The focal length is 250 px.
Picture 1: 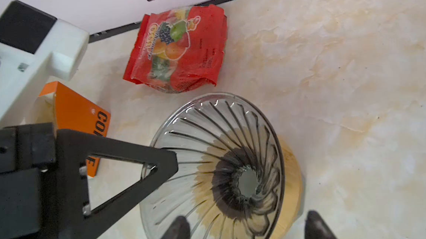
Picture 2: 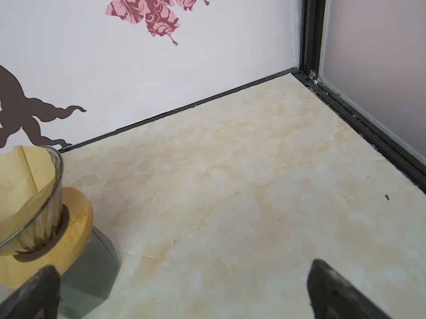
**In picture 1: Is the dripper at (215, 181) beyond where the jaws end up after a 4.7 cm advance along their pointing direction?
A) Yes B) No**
A

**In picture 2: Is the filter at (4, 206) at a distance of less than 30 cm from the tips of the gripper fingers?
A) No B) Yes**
B

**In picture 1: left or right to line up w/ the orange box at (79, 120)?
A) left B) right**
A

